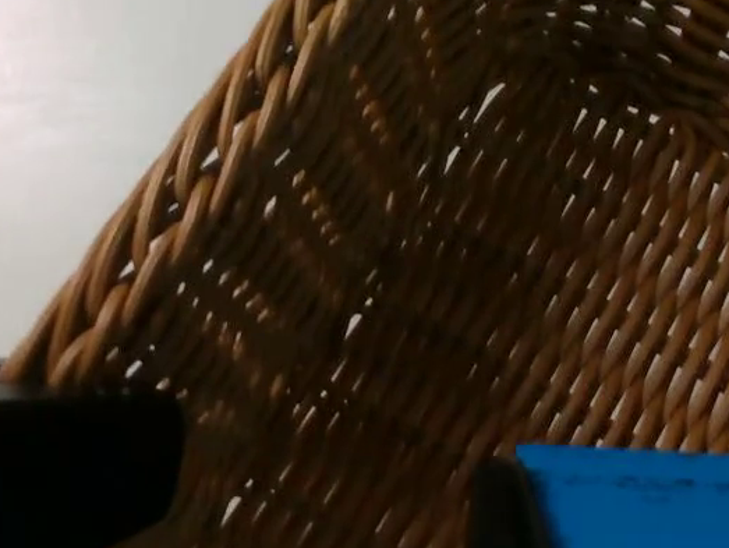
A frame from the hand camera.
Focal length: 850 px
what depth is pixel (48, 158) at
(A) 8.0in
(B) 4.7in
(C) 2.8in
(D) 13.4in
(D)
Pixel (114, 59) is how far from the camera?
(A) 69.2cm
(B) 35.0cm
(B)
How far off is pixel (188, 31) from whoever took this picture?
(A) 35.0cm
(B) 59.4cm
(A)
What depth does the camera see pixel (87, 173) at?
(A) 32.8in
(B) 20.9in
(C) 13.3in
(C)
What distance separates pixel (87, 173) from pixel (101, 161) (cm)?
0.7cm
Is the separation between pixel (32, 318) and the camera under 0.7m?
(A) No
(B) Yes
(B)
